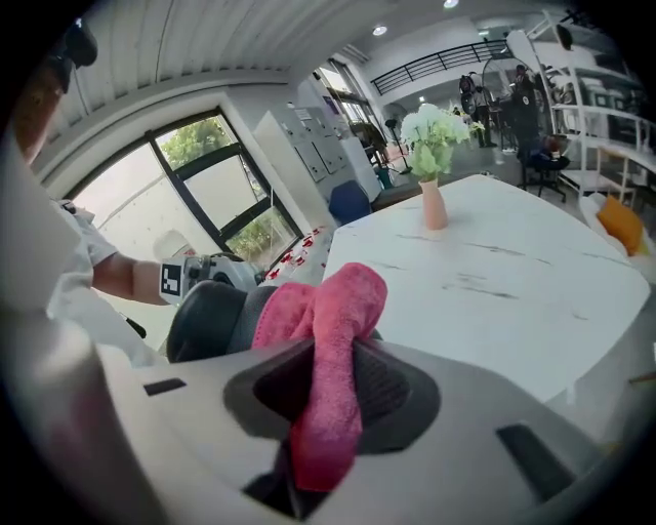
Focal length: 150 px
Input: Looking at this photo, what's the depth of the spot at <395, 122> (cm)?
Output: Maybe 236.6 centimetres.
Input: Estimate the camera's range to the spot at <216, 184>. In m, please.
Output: 1.468 metres.
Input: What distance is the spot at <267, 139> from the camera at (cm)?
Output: Close to 134.6 centimetres.
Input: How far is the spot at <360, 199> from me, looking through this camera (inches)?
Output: I'd estimate 55.7 inches.
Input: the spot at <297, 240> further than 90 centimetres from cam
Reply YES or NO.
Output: YES.
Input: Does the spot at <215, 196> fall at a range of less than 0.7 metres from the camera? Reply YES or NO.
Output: NO.
